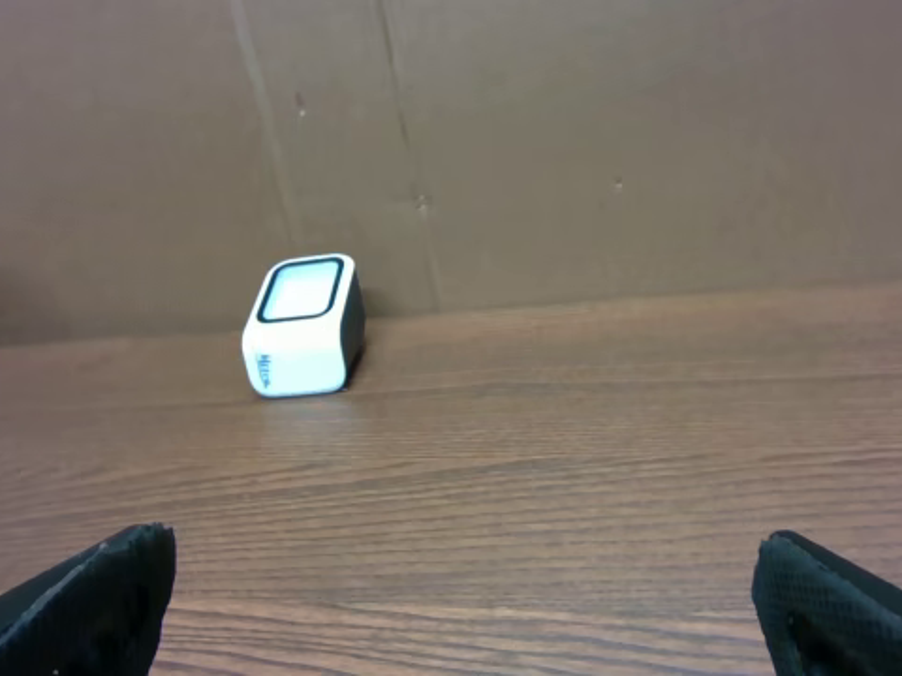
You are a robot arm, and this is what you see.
(1) Sideways, where's the white barcode scanner near column 303, row 337 compared to the fingertips?
Solution: left: 13.9 centimetres
(2) Report the depth value at the white barcode scanner near column 303, row 337.
Solution: around 50.8 centimetres
